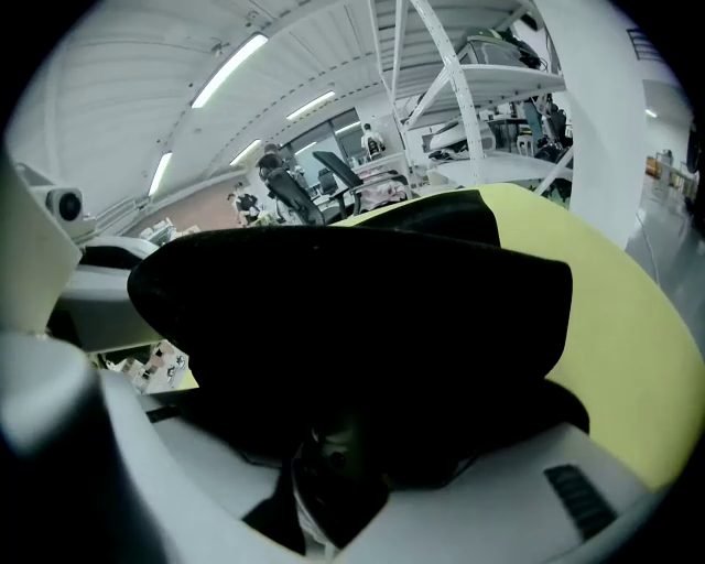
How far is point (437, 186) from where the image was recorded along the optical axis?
6.678 feet

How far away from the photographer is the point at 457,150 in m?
0.762

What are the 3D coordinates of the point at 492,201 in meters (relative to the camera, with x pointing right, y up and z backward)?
(0.246, 0.149, -0.229)

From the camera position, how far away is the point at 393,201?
111.3cm

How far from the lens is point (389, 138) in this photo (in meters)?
3.552

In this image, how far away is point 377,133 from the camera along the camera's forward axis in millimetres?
3274

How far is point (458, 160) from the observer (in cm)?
80.5

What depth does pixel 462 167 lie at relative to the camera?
0.677 meters

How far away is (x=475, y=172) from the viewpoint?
444 mm

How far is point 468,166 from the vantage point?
26.02 inches
